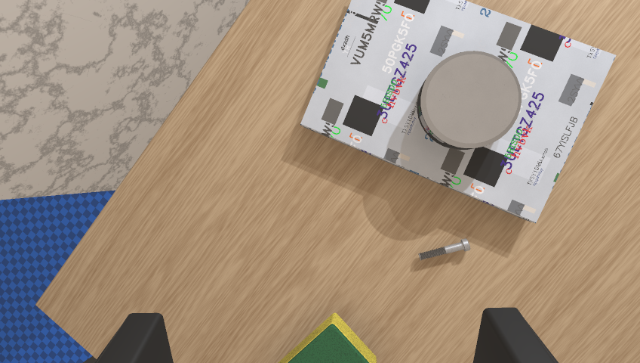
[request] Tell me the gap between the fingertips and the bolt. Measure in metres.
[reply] The separation between the fingertips and the bolt measures 0.311 m.
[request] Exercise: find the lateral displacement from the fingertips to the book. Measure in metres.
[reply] The side offset from the fingertips to the book works out to 0.076 m right.
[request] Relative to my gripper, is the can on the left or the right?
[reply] Measured against the claw, the can lies right.
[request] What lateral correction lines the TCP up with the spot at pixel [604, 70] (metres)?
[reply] Compared with the fingertips, the spot at pixel [604, 70] sits off to the side by 0.261 m right.
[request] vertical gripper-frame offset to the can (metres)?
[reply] In the gripper frame, the vertical correction needed to align with the can is 0.017 m up.
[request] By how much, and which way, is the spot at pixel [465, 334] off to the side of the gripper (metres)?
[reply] Laterally, the spot at pixel [465, 334] lies away from the gripper tips by 0.152 m right.
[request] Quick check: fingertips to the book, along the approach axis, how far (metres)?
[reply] Looking down the gripper's axis, the fingertips are behind the book by 0.306 m.
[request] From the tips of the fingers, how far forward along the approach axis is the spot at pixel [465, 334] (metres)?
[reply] Only counting the approach direction, the spot at pixel [465, 334] is forward of the fingertip plane by 0.225 m.
